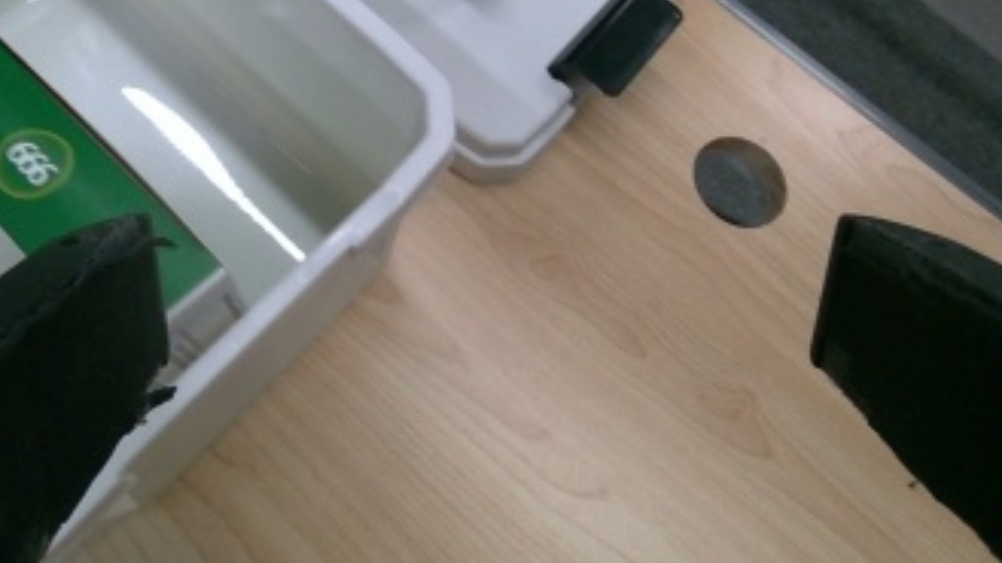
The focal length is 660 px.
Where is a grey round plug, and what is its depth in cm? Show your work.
Location: (738, 184)
Opposite edges: (695, 182), (784, 182)
Size in pixels = 784 − 695 = 89 px
Real size ≈ 4.7 cm
Distance from the camera = focal length × real size ÷ size in pixels = 660 × 4.7 ÷ 89 = 34.9 cm
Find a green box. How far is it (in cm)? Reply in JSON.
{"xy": [16, 159], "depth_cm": 14.3}
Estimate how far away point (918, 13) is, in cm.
107.4
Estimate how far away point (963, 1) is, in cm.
109.4
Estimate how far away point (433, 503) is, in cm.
26.2
